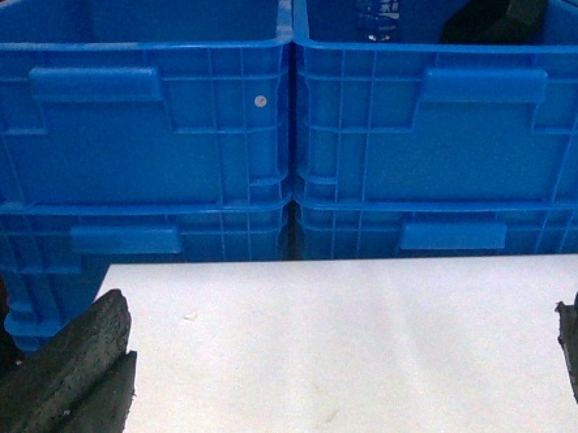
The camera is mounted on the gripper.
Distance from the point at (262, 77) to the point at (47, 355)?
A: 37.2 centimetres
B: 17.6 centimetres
A
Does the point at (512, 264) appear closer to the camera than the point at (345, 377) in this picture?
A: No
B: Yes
A
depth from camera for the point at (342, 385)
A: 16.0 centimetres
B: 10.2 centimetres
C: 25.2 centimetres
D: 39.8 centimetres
D
